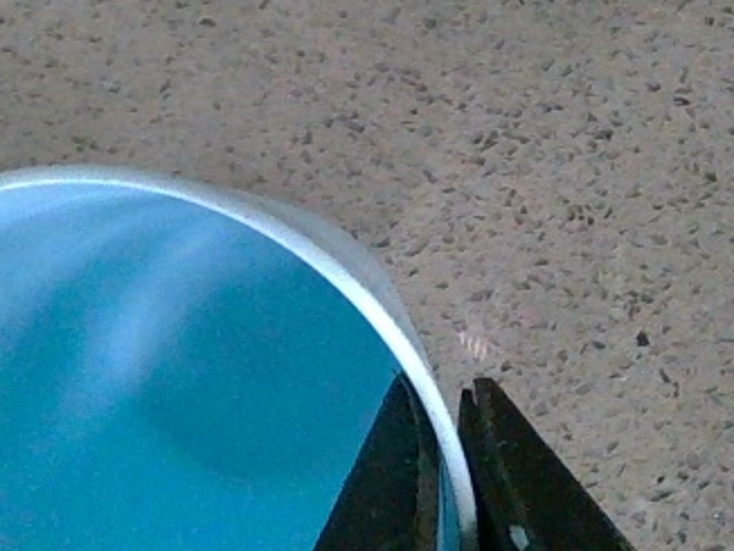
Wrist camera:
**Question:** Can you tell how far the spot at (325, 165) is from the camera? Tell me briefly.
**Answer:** 0.206 m or so.

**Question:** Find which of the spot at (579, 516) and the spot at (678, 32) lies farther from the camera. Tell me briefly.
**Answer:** Probably the spot at (678, 32).

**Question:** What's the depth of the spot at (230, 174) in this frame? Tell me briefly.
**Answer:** 0.210 m or so.

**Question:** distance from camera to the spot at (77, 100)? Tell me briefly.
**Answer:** The depth is 0.222 m.

